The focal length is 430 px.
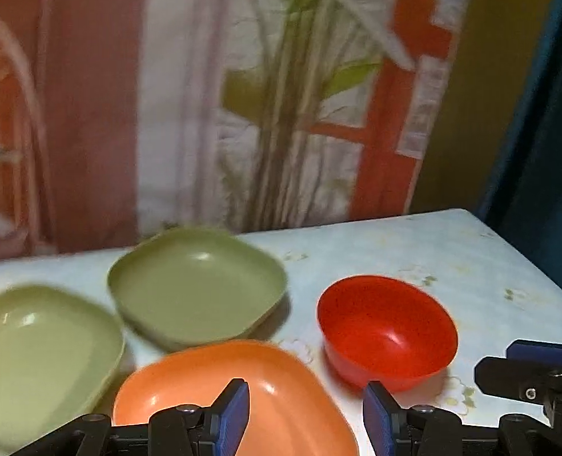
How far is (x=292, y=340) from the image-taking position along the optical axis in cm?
35.8

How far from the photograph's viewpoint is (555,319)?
1.411 ft

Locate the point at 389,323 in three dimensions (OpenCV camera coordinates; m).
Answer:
(0.096, 0.084, 0.366)

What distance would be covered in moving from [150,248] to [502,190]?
64.6 centimetres

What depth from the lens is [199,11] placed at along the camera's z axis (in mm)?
404

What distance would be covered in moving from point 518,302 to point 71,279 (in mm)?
498

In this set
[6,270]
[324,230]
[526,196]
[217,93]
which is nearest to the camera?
[6,270]

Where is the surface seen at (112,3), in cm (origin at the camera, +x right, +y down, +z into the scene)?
(-16.9, -23.2, 36.6)

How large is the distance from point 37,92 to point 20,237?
18.4 centimetres

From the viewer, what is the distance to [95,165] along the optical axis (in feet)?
1.509

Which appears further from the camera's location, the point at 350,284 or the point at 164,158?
the point at 164,158

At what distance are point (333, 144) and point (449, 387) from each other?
331 mm

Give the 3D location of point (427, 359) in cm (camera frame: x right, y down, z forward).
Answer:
(12.2, 10.7, 32.8)

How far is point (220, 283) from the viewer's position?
0.399m

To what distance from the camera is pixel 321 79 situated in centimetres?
48.9

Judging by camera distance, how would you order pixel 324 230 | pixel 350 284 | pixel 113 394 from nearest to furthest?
pixel 113 394 → pixel 350 284 → pixel 324 230

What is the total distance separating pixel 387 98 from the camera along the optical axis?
529 millimetres

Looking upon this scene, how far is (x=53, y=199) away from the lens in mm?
460

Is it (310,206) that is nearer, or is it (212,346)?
(212,346)

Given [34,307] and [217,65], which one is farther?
[217,65]

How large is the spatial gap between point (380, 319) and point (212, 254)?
17.7cm

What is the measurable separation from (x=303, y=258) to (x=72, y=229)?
287 mm

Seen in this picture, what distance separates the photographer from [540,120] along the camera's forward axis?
63.9 centimetres
